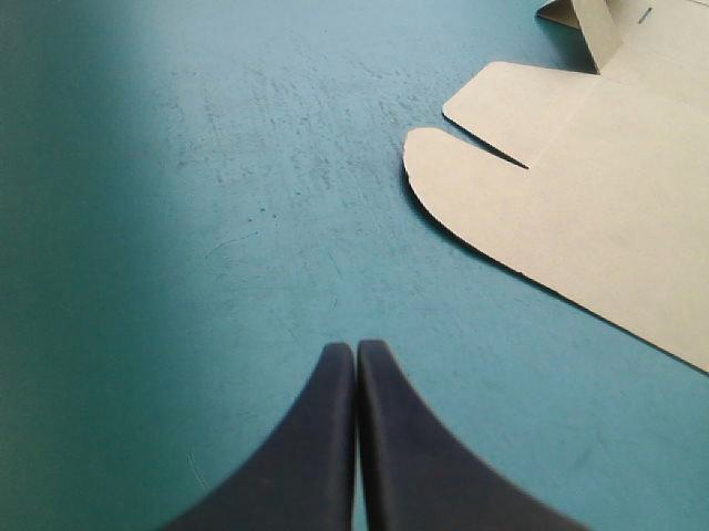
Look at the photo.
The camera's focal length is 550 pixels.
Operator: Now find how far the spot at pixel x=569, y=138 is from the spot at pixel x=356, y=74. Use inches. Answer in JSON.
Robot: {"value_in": 7.9}
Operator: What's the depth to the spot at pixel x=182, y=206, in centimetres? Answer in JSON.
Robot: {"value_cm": 38.2}
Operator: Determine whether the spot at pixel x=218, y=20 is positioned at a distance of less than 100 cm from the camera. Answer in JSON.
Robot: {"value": true}
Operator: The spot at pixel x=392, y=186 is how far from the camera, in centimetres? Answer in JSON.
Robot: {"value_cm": 41.2}
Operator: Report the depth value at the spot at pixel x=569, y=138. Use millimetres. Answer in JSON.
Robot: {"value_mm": 469}
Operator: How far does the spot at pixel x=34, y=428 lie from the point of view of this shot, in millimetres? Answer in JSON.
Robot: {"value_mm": 269}
